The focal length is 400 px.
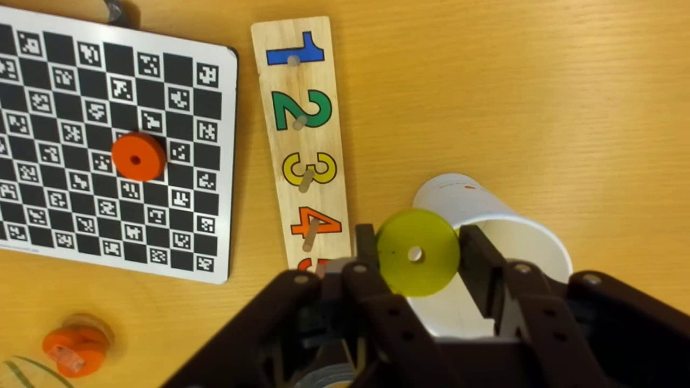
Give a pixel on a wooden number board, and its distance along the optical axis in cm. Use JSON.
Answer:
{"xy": [302, 146], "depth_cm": 29.4}

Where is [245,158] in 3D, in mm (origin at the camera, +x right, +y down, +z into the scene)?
(-80, -30, 312)

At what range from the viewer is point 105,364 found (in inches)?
15.77

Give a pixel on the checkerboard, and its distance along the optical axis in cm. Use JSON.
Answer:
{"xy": [81, 216], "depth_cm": 32.6}

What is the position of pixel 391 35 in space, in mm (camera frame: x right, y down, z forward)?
(31, -111, 273)

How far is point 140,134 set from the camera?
0.943ft

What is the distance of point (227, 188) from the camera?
0.308 metres

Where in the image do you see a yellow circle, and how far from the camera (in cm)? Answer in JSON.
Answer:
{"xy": [418, 280], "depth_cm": 17.3}

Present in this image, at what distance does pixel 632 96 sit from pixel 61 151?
0.423m

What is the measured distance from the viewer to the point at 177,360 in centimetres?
39.5

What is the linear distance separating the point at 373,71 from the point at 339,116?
41 millimetres

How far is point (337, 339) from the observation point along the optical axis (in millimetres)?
121

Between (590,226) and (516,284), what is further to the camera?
(590,226)

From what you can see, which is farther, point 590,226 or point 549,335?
point 590,226

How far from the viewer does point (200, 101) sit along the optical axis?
27.9 cm

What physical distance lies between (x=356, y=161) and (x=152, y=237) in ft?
0.601

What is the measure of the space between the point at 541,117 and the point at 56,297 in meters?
0.449

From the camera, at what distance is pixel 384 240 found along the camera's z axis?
0.173 meters

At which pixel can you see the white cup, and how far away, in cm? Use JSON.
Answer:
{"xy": [458, 199], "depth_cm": 23.9}

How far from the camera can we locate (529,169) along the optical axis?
0.306 metres

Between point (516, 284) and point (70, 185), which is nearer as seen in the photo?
point (516, 284)
